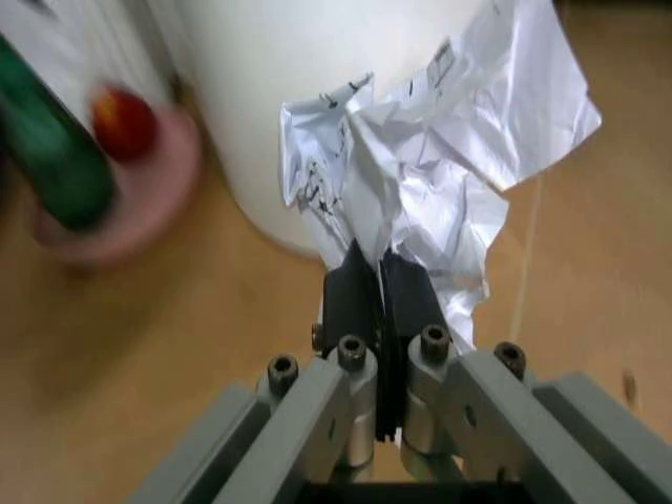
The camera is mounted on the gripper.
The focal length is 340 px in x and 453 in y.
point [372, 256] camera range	0.125 metres
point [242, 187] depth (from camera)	0.371 metres
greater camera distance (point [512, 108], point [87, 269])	point [87, 269]
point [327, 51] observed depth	0.233 metres
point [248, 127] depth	0.296 metres
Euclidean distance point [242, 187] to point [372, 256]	0.277 metres
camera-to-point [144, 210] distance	0.430 metres
